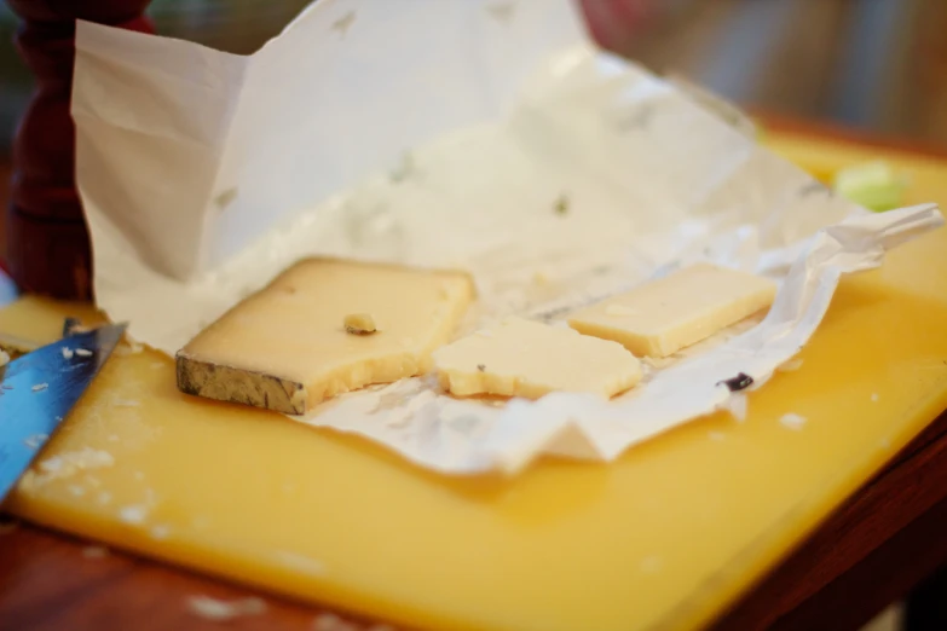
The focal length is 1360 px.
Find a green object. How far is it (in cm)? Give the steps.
Location: (871, 186)
Edges: (835, 178), (904, 194)
Size in pixels = sqrt((904 - 835)^2 + (194 - 178)^2) = 71 px
Physical size ≈ 3.0 cm
Depth = focal length * physical size / size in pixels = 1360 * 3.0 / 71 = 57.5 cm
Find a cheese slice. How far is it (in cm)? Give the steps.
Location: (317, 339)
Edges: (179, 375), (472, 293)
Size in pixels = sqrt((472 - 179)^2 + (375 - 293)^2) = 304 px
Physical size ≈ 9.8 cm
Depth = focal length * physical size / size in pixels = 1360 * 9.8 / 304 = 43.8 cm
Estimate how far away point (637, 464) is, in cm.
39.0
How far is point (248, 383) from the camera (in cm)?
42.0
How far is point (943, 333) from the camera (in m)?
0.46
